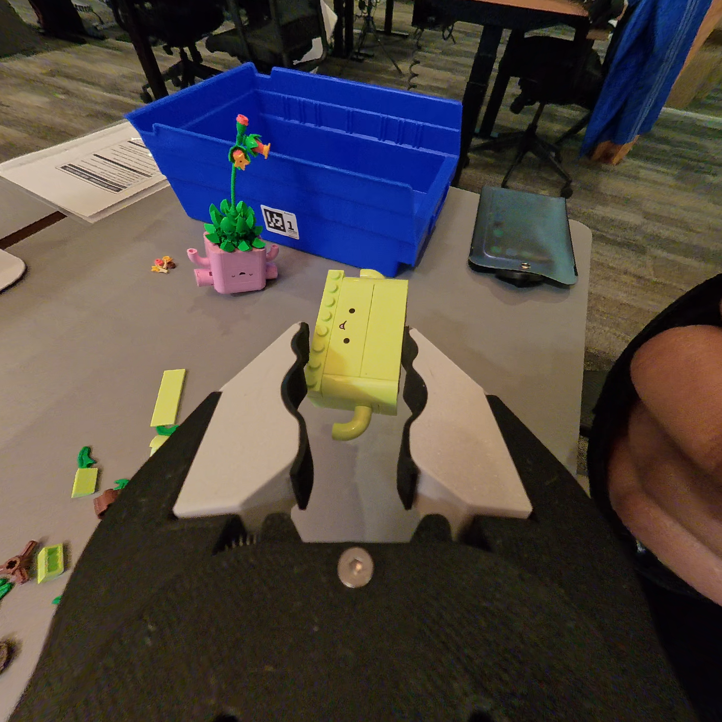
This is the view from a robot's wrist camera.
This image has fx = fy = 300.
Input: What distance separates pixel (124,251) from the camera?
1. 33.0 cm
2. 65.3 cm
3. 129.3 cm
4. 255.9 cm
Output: 1
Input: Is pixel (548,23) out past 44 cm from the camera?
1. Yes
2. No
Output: 1
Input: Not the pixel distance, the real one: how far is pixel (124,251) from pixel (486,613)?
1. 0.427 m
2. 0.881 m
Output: 1
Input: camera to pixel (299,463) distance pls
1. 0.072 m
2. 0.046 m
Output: 1
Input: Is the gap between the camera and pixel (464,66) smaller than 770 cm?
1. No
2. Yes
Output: 2
